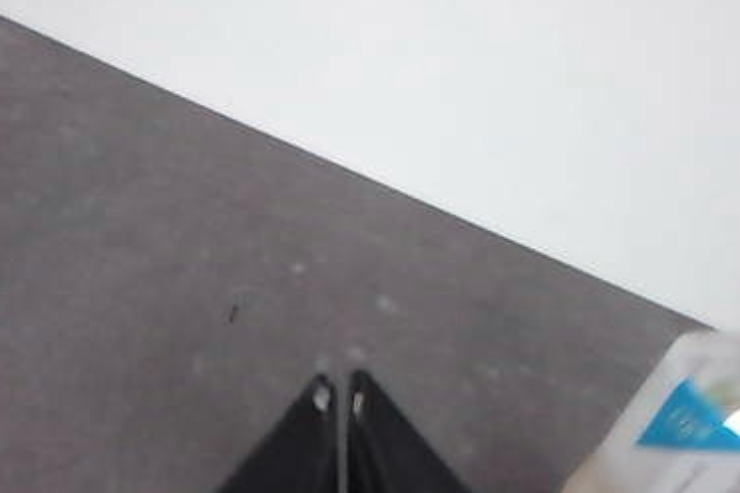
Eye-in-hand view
What's the along-axis gap between the gripper tips and the bottle seen at (729, 452)? Answer in a sentence.
The forward offset of the bottle seen at (729, 452) from the gripper's fingertips along the gripper's pointing direction is 11.8 centimetres.
Determine the lateral and vertical displacement of the end effector required to align it with the bottle seen at (729, 452) in the tool frame. Answer in a sentence.
Aiming the tool tip at the bottle seen at (729, 452) without moving forward requires 11.2 centimetres to the right and 9.7 centimetres down.
